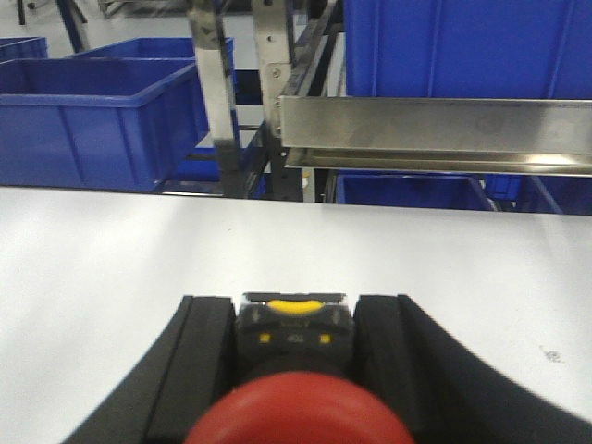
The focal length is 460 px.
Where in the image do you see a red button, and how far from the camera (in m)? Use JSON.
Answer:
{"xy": [301, 417], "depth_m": 0.069}

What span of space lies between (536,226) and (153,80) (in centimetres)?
83.6

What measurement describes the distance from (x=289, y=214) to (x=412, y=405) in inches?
22.99

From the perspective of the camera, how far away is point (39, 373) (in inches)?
18.95

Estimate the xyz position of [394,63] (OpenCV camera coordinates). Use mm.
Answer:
(117, -171, 540)

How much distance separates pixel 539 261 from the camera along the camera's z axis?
56.8 cm

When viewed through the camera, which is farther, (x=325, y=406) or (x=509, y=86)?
(x=509, y=86)

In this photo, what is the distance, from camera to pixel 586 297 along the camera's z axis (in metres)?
0.530

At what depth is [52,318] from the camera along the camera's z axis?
537 mm

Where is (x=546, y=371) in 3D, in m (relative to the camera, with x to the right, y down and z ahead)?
(0.251, 0.165, 0.462)

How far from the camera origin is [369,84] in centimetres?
55.8

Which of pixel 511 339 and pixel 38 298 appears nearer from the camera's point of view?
pixel 511 339

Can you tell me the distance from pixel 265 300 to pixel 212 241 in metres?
0.530

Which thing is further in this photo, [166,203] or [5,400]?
[166,203]

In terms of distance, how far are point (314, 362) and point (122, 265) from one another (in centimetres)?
55.9

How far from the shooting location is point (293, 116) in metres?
0.582

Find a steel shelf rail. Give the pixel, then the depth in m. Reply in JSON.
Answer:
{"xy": [435, 129], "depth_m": 0.563}

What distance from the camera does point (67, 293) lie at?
56.6cm

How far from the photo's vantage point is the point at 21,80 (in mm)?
1072
